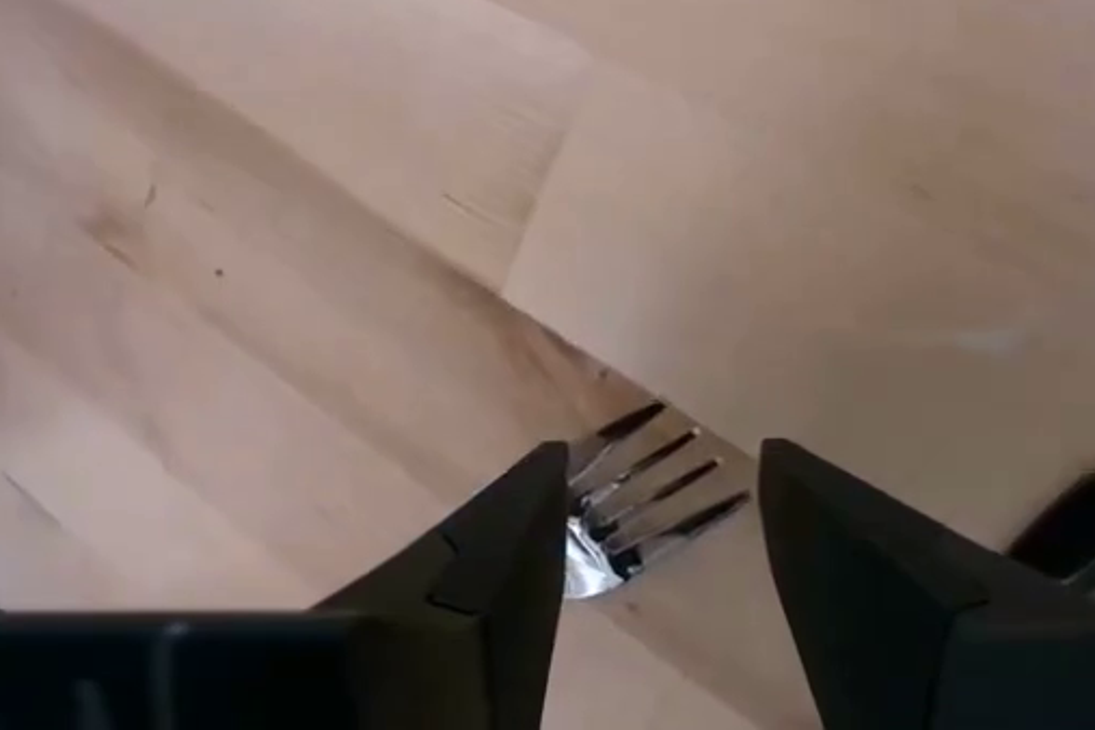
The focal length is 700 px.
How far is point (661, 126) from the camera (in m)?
0.109
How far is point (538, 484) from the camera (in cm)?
8.7
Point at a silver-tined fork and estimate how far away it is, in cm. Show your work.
Position in the image: (614, 549)
Endpoints: (588, 437), (663, 555)
Apparent span = sqrt((663 - 588)^2 + (555 - 437)^2) = 140 px
Real span ≈ 2.5 cm
Depth = focal length * real span / apparent span = 700 * 2.5 / 140 = 12.5 cm
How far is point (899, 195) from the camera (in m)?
0.097
